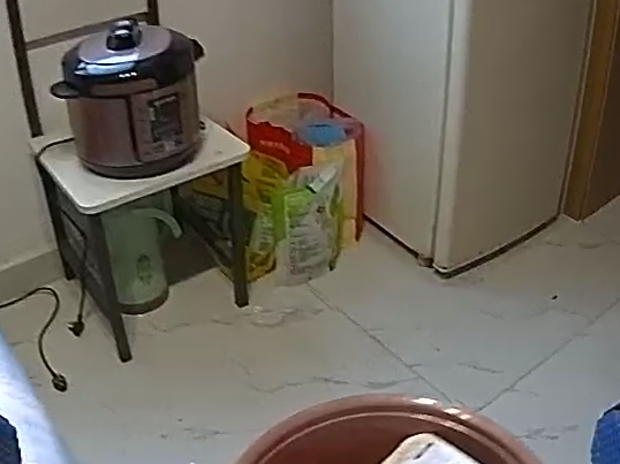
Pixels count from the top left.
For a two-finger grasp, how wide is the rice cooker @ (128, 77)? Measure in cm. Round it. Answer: 26
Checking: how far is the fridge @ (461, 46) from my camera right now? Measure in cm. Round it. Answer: 141
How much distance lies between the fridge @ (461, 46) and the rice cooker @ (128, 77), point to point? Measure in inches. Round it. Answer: 26
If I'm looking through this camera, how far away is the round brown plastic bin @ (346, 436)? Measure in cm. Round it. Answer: 55
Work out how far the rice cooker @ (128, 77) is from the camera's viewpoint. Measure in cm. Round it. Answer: 125
